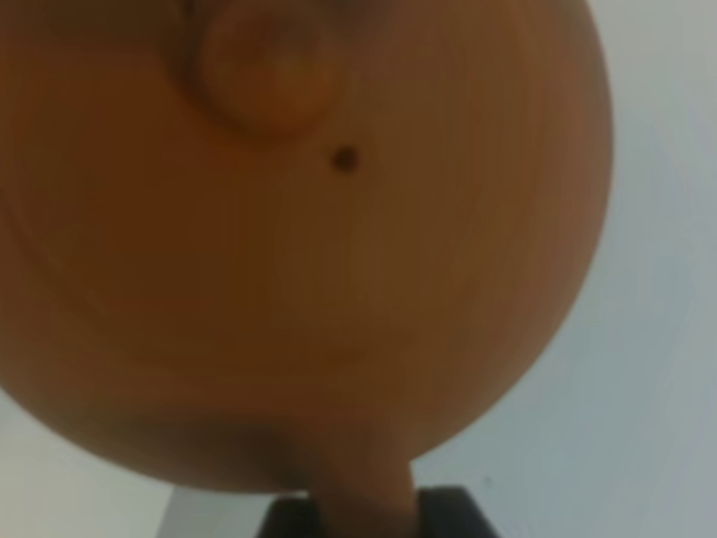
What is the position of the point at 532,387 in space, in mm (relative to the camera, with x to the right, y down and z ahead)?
(66, 45, 396)

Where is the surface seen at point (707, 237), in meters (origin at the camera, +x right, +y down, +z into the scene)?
(0.126, -0.011, 0.381)

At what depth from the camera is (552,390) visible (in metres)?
0.397

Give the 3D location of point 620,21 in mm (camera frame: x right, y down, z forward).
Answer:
(87, -82, 351)

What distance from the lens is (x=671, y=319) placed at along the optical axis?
0.392 m

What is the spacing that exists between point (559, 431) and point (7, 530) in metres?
0.204

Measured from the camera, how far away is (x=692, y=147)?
36.8 cm

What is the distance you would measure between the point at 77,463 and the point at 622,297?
0.203 metres

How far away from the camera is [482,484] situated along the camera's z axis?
407 mm

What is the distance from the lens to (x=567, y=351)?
0.392 metres

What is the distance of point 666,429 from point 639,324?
49 millimetres

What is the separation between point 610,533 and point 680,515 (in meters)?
0.029

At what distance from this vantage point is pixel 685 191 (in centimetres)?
37.4

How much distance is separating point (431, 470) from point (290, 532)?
0.308 meters

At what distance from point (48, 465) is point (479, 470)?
16.5 centimetres

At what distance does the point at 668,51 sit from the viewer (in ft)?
1.166

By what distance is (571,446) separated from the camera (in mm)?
407

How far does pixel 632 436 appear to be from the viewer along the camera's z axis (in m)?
0.410
